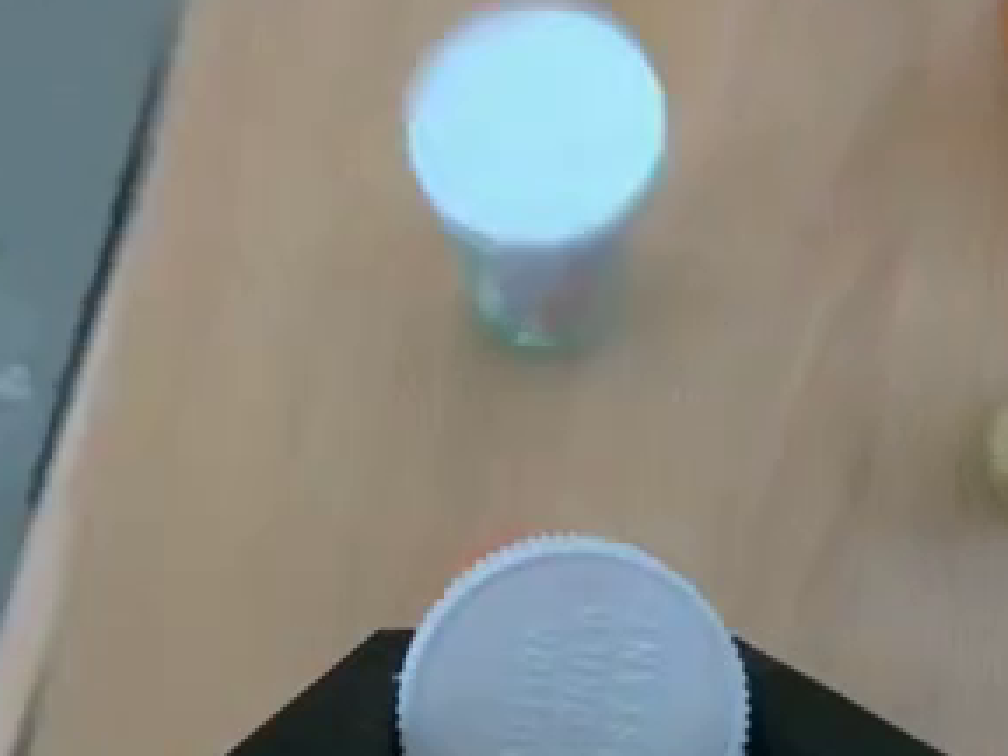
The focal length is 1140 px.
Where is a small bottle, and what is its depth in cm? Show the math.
Pixel: (572, 712)
Edge pixels: (397, 712), (747, 712)
Size in the image = 747 - 397 = 350 px
Physical size ≈ 2.6 cm
Depth = focal length × physical size / size in the image = 1140 × 2.6 / 350 = 8.5 cm
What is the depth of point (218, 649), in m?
0.175
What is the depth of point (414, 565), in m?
0.173
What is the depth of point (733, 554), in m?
0.169
